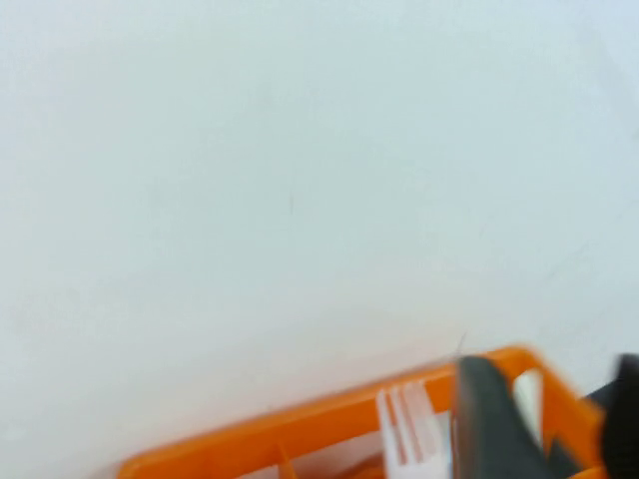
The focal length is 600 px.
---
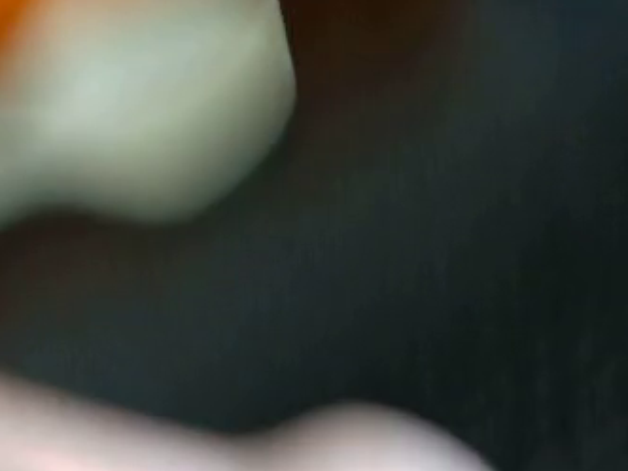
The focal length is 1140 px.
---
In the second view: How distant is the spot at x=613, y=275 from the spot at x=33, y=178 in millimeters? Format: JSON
{"answer_mm": 119}
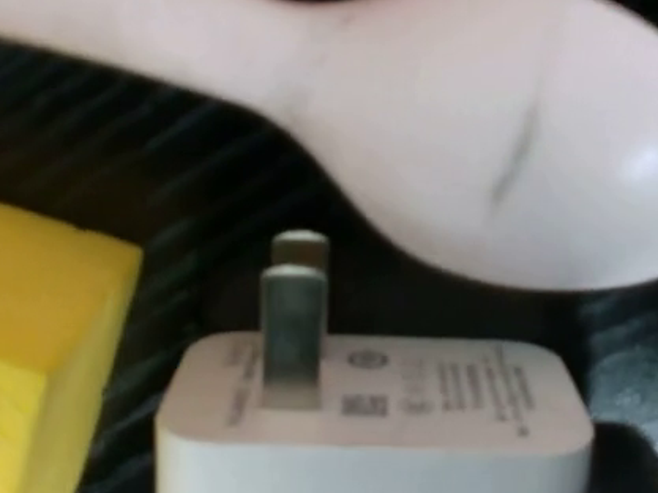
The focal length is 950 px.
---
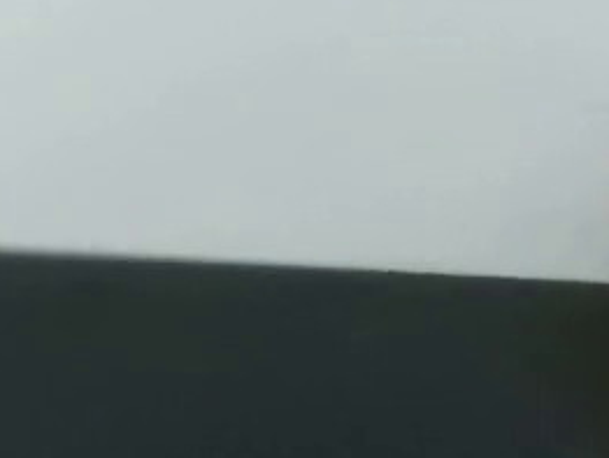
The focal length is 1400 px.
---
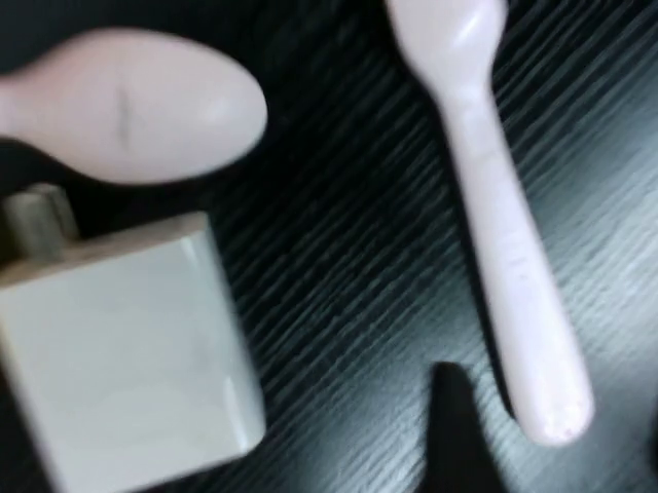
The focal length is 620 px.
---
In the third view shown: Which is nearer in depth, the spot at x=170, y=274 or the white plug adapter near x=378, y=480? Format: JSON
{"answer": "white plug adapter near x=378, y=480"}
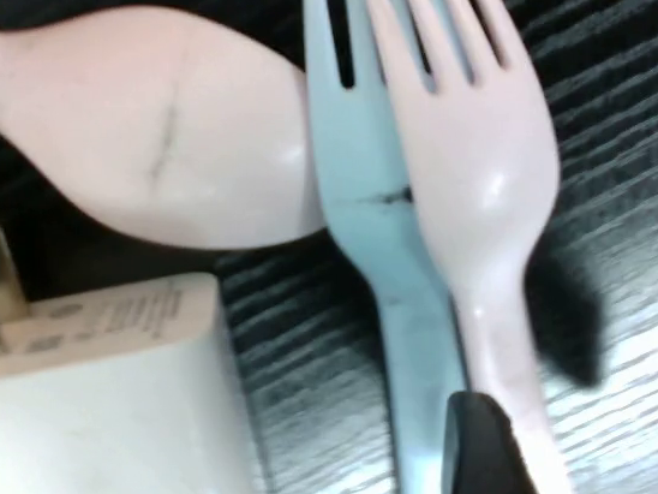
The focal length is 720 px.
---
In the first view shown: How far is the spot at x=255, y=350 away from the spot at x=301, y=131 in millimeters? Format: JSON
{"answer_mm": 98}
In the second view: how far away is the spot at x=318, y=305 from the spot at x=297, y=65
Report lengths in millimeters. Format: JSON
{"answer_mm": 53}
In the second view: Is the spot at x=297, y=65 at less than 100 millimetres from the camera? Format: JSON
{"answer": false}
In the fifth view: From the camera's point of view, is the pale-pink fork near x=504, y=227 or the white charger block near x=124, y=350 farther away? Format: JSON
{"answer": "pale-pink fork"}
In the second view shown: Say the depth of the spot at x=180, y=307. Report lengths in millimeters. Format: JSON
{"answer_mm": 232}
